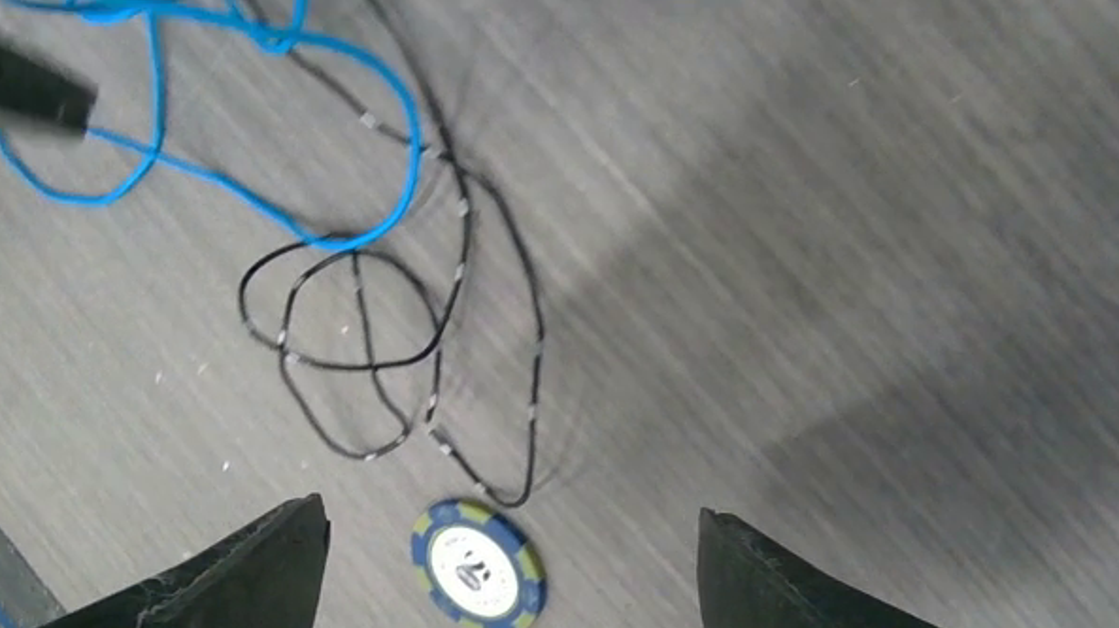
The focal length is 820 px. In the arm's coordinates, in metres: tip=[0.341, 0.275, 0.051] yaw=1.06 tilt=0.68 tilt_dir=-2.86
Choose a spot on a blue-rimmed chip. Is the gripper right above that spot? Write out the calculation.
Blue-rimmed chip: at (470, 551)
Spot straight below the gripper: (594, 448)
Offset right in the picture ≈ -0.033 m
Offset up in the picture ≈ -0.037 m
Picture right, in the arm's axes = (cos(yaw), sin(yaw)) = (cos(1.06), sin(1.06)) = (0.489, 0.872)
Picture up, in the arm's axes = (-sin(yaw), cos(yaw)) = (-0.872, 0.489)
Move = offset right · picture right + offset up · picture up = -0.033 · (0.489, 0.872) + (-0.037) · (-0.872, 0.489) = (0.016, -0.047) m
Goal = tip + move = (0.341, 0.275) + (0.016, -0.047) = (0.357, 0.228) m
Distance to move = √(0.016² + (-0.047)²) = 0.050 m
Lined up (within 0.02 m)? 0.050 ≥ 0.02, so no
